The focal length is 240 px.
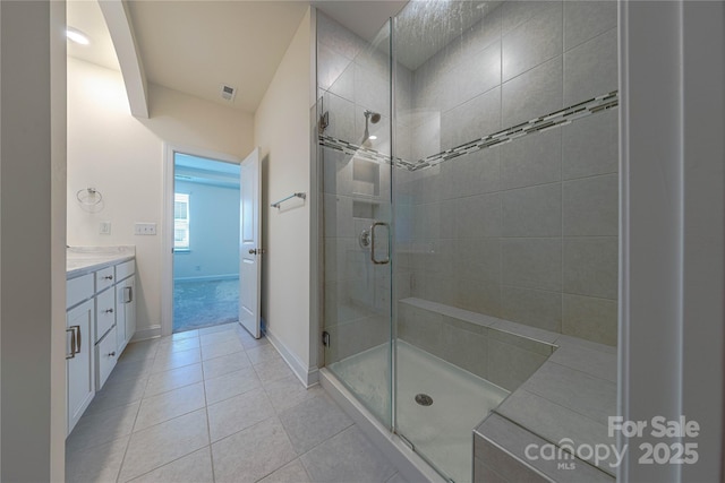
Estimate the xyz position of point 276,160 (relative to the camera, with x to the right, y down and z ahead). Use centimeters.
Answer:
(-77, -73, 211)

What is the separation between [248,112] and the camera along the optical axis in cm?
275

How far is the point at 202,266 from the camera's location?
601 centimetres

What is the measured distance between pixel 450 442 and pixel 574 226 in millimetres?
1227

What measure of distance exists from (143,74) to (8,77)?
2.28 metres

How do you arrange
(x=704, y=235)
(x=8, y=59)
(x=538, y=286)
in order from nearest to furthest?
(x=704, y=235), (x=8, y=59), (x=538, y=286)

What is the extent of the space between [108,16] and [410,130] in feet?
6.97

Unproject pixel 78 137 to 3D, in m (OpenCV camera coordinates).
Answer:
(-2.38, -0.87, 1.97)

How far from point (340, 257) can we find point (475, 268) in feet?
3.10

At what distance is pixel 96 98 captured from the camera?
2047 mm

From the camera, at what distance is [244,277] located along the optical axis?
263cm

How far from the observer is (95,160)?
2.04m

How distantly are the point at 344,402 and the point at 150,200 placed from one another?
250 cm

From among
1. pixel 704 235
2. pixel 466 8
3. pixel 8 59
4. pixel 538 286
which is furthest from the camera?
pixel 466 8

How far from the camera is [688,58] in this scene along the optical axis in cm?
27

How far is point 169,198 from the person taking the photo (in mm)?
2311

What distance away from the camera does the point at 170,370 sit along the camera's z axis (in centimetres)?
170

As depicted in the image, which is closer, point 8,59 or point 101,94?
point 8,59

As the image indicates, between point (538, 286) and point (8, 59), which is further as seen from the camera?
point (538, 286)

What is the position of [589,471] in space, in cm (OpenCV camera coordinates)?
(49, 50, 51)

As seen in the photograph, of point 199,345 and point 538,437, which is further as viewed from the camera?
point 199,345

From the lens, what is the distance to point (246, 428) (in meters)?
1.19

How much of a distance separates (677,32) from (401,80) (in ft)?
5.84
